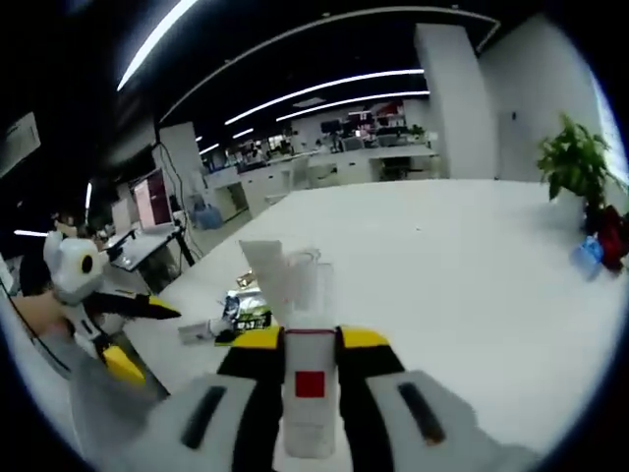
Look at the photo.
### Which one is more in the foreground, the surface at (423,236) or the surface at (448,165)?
the surface at (423,236)

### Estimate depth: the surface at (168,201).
61 cm

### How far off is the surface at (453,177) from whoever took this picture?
209 cm

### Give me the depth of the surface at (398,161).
294 cm

